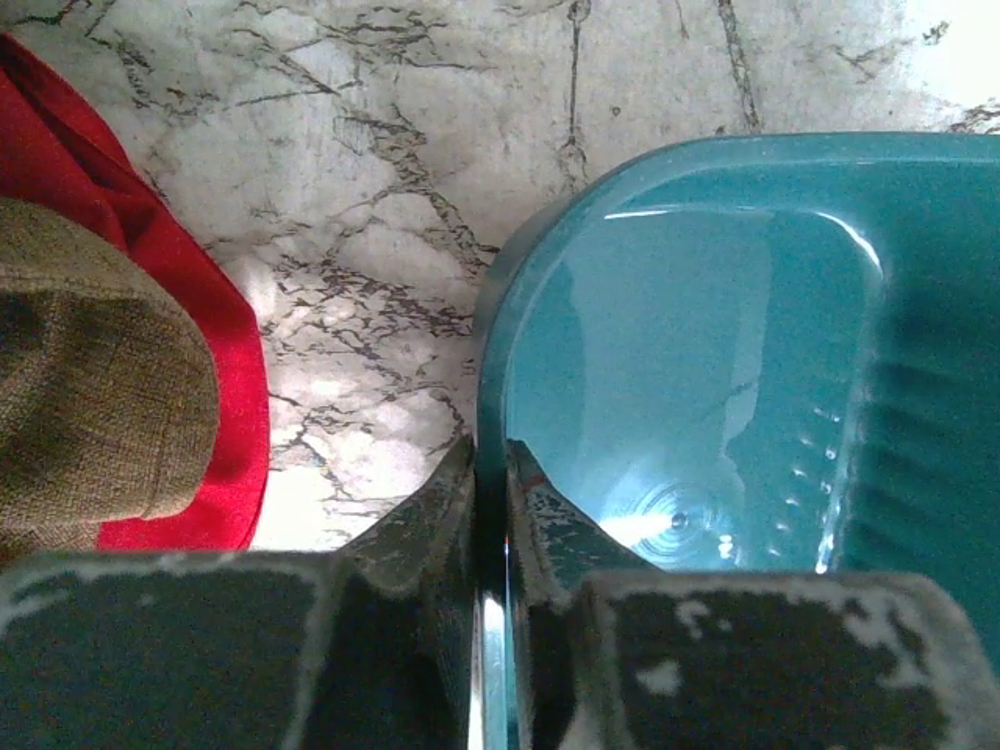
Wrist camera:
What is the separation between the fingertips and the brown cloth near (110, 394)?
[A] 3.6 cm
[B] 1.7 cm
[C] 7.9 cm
C
